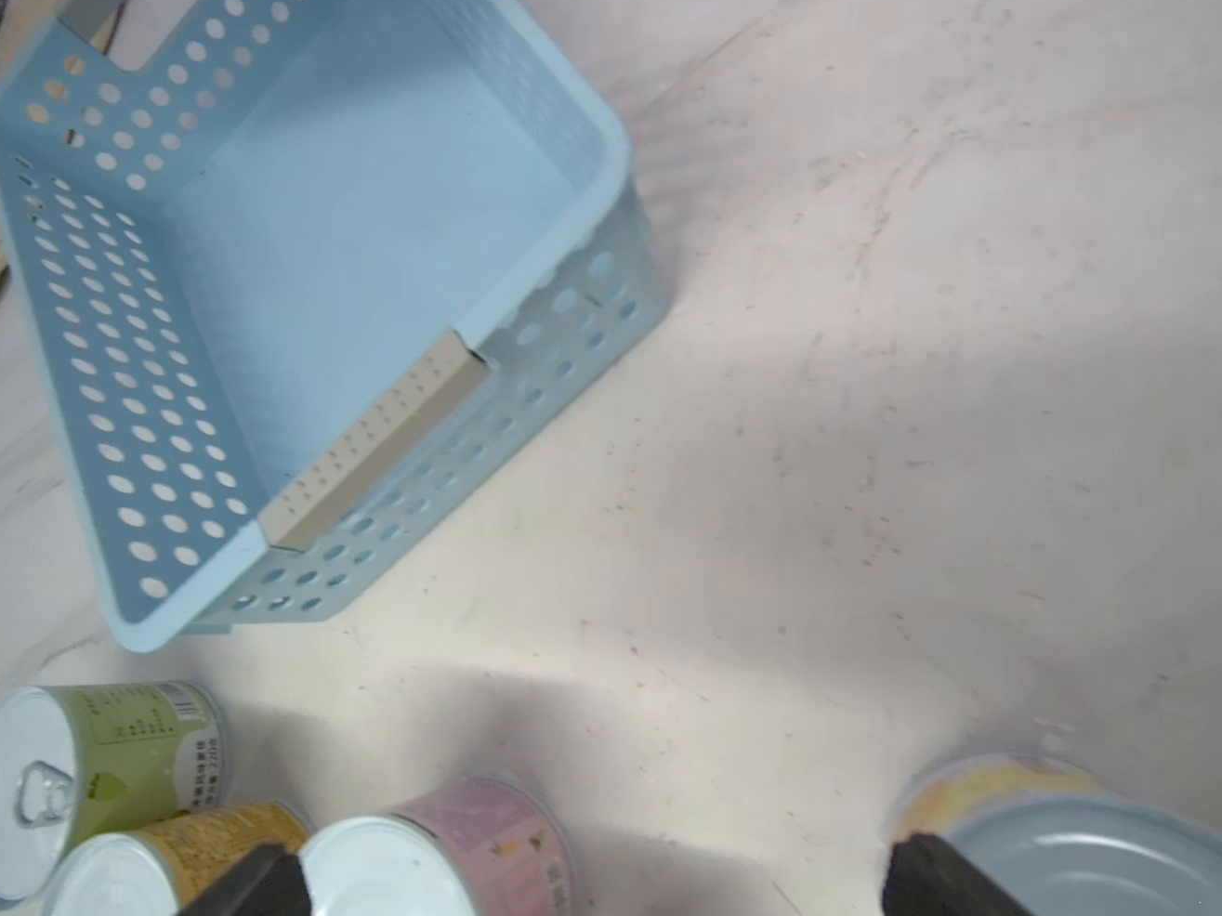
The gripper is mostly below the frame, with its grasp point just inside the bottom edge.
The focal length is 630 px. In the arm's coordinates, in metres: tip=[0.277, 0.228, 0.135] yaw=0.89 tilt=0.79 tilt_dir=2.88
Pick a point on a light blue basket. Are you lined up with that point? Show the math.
Light blue basket: at (348, 183)
Spot straight below the gripper: (733, 772)
Error right in the picture ≈ -0.177 m
Error up in the picture ≈ 0.254 m
Picture right, in the arm's axes = (cos(yaw), sin(yaw)) = (cos(0.89), sin(0.89)) = (0.629, 0.777)
Picture up, in the arm's axes = (-sin(yaw), cos(yaw)) = (-0.777, 0.629)
Move = error right · picture right + error up · picture up = -0.177 · (0.629, 0.777) + 0.254 · (-0.777, 0.629) = (-0.309, 0.022) m
Target = tip + move = (0.277, 0.228) + (-0.309, 0.022) = (-0.032, 0.250) m
Length of the move = √((-0.309)² + 0.022²) = 0.310 m
Lined up (within 0.02 m)? 0.310 ≥ 0.02, so no
